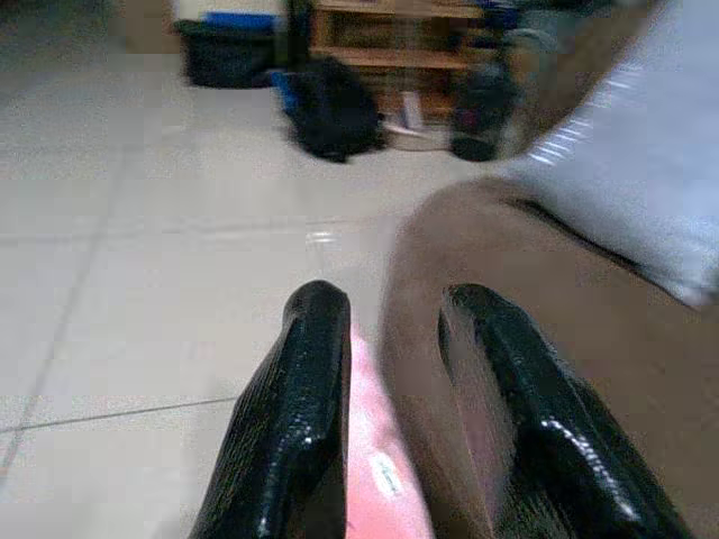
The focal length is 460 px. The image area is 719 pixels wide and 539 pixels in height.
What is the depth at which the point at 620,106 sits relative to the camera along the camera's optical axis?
52.1 centimetres

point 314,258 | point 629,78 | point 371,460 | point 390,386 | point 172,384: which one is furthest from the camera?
point 314,258

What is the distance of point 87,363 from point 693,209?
971mm

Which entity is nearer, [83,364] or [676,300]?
[676,300]

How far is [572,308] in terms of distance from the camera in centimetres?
43.7

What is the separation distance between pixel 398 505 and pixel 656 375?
0.789 feet

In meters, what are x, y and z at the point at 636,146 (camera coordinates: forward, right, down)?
(0.488, 0.295, -0.129)

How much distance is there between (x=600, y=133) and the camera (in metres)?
0.52

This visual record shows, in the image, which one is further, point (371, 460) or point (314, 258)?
point (314, 258)

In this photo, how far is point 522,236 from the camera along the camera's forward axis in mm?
536

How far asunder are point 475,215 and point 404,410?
280 mm

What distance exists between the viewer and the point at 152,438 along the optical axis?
75.8 centimetres

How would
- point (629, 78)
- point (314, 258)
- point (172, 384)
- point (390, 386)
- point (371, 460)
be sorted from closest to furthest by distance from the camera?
point (371, 460), point (390, 386), point (629, 78), point (172, 384), point (314, 258)

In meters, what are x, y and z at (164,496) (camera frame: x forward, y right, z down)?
(0.685, -0.296, 0.347)

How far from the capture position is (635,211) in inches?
18.60

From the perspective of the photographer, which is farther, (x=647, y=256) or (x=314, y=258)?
(x=314, y=258)

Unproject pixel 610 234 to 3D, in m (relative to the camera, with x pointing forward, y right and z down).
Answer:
(0.497, 0.272, -0.035)

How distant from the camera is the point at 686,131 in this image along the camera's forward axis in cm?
46.5

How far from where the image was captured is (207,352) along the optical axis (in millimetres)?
895

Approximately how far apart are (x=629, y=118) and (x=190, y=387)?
79.4 cm

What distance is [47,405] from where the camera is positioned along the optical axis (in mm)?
790

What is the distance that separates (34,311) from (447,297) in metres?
1.10

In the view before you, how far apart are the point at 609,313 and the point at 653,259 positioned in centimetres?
9.4
